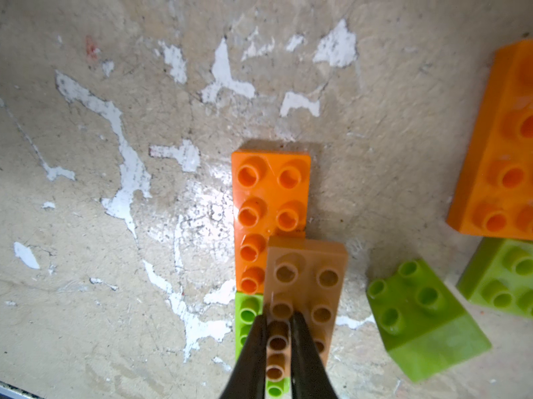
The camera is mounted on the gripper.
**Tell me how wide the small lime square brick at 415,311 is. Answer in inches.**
1.2 in.

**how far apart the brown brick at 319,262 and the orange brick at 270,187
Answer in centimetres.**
3.4 cm.

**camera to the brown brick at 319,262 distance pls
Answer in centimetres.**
8.8 cm.

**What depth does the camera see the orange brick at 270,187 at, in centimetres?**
9.2 cm.

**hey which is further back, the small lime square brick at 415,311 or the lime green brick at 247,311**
The lime green brick.

